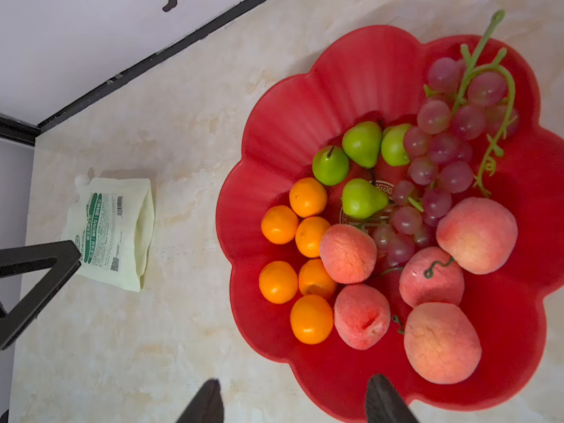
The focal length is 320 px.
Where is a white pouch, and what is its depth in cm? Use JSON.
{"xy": [112, 215], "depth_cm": 43.0}
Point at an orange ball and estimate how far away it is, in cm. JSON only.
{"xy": [311, 312], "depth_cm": 23.4}
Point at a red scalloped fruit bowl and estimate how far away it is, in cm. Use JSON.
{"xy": [361, 82], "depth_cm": 25.6}
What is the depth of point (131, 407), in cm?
38.4
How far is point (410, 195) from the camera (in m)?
0.225
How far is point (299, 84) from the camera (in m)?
0.264
